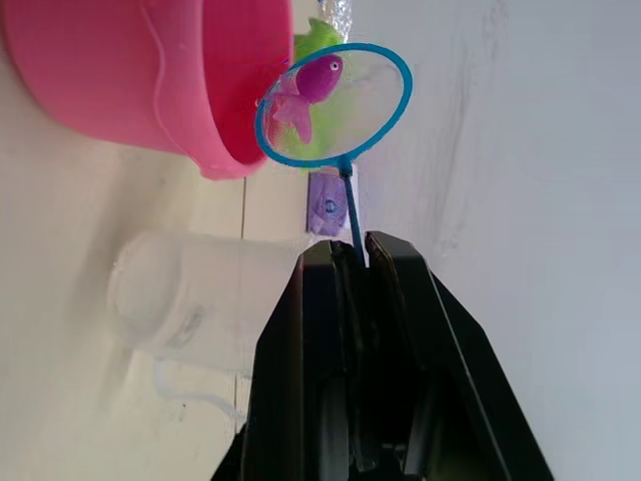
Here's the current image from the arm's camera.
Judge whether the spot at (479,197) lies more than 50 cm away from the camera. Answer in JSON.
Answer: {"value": true}
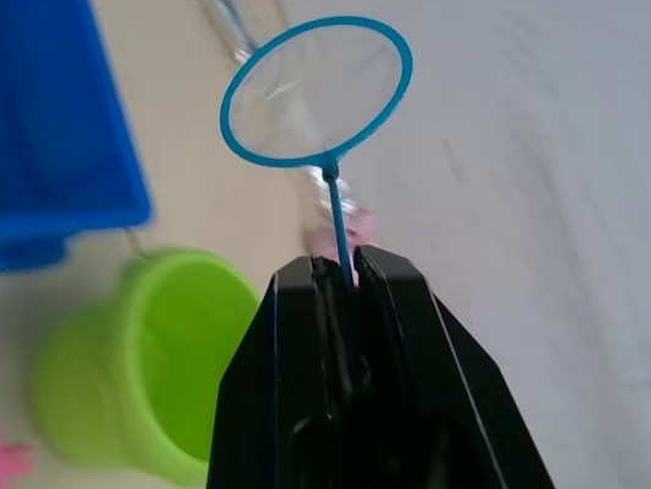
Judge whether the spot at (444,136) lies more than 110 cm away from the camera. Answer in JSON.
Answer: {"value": false}
